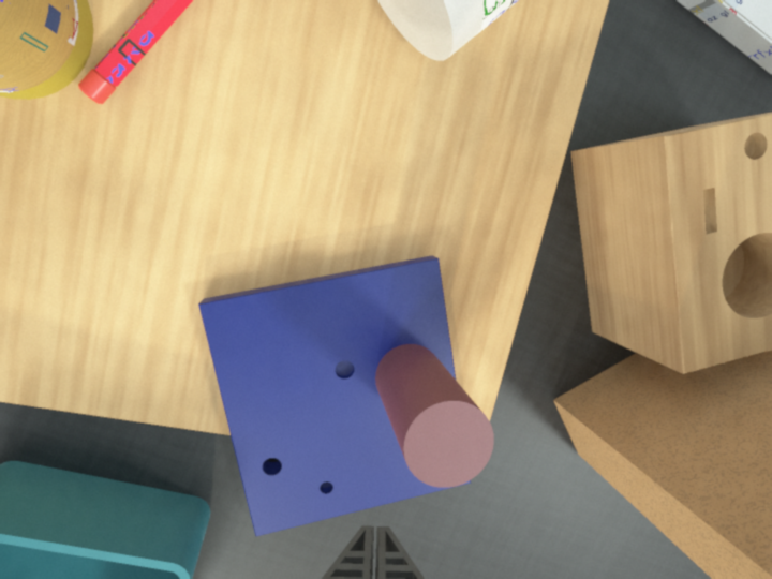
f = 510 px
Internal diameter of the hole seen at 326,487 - 0.7 centimetres
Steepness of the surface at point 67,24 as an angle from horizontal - 90°
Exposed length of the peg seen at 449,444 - 7.0 centimetres
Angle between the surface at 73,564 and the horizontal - 0°
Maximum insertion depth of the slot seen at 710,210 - 0.3 centimetres
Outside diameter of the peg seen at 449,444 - 3.3 centimetres
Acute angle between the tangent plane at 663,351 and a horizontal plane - 90°
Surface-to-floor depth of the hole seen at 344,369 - 0.4 centimetres
